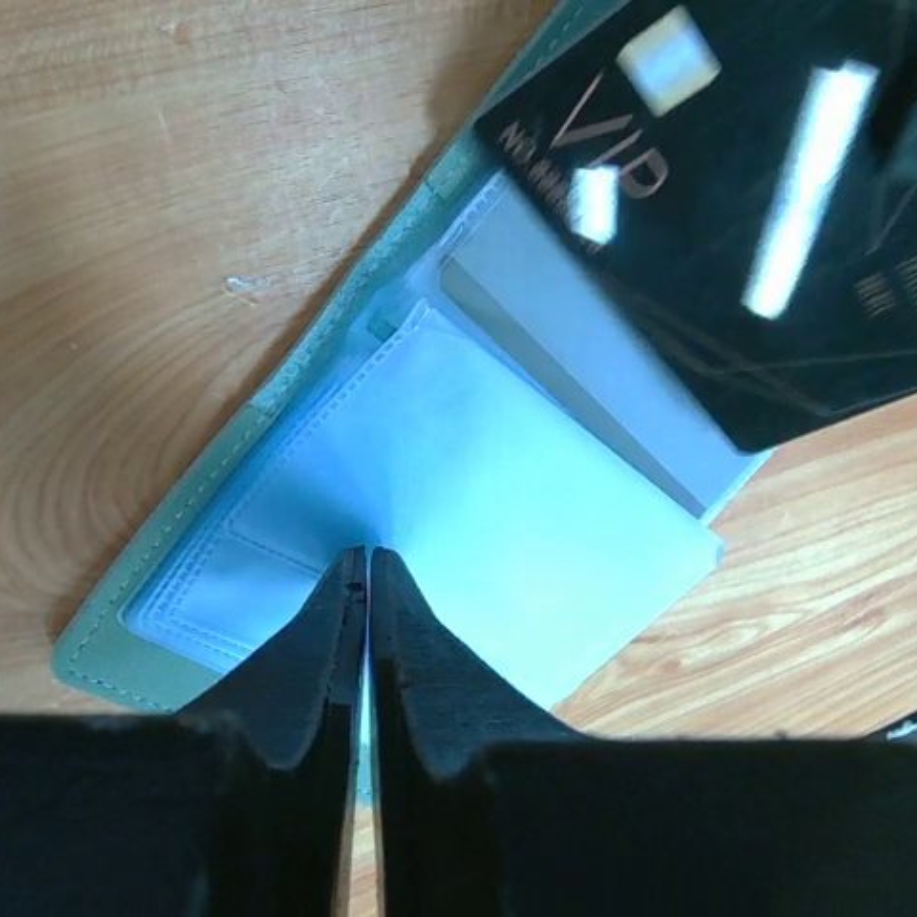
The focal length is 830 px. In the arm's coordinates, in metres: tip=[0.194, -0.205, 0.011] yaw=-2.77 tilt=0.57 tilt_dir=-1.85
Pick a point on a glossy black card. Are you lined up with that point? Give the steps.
Glossy black card: at (820, 285)
Spot straight below the gripper: (350, 543)
Offset right in the picture ≈ 0.063 m
Offset up in the picture ≈ 0.053 m
Picture right, in the arm's axes = (cos(yaw), sin(yaw)) = (cos(-2.77), sin(-2.77)) = (-0.932, -0.363)
Picture up, in the arm's axes = (-sin(yaw), cos(yaw)) = (0.363, -0.932)
Move = offset right × picture right + offset up × picture up = 0.063 × (-0.932, -0.363) + 0.053 × (0.363, -0.932) = (-0.039, -0.072) m
New position = tip + move = (0.194, -0.205) + (-0.039, -0.072) = (0.155, -0.277) m
Length of the move = √((-0.039)² + (-0.072)²) = 0.082 m
Lined up (within 0.02 m)? 0.082 ≥ 0.02, so no
